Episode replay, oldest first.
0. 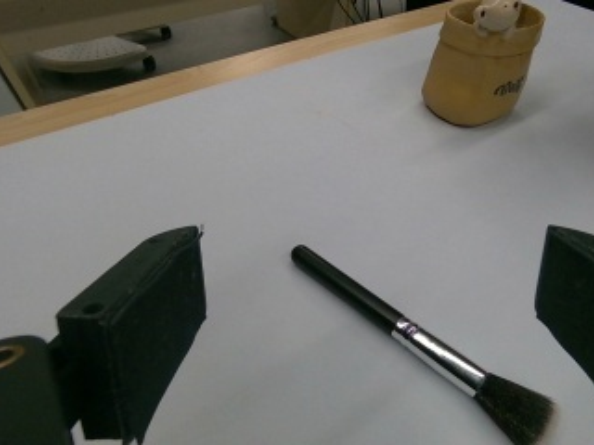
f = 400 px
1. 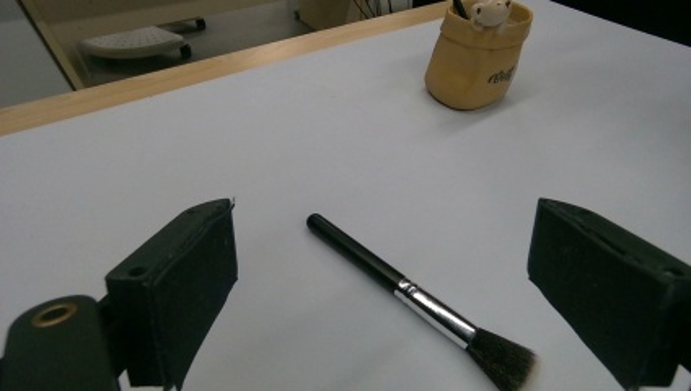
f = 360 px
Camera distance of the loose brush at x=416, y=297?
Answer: 19.1 cm.
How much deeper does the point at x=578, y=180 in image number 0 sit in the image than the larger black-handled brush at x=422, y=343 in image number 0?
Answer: 8.6 cm.
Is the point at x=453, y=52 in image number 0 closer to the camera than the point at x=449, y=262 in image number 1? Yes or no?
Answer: No.
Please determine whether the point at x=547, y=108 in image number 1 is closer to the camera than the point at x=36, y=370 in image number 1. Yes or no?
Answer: No.
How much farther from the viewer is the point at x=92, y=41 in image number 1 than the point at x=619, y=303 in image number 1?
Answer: 150.3 cm.
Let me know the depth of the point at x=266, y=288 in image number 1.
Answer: 20.4 cm.
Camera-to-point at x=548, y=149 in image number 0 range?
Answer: 30.0 cm.
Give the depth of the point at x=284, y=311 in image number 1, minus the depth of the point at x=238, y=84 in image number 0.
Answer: -20.0 cm.
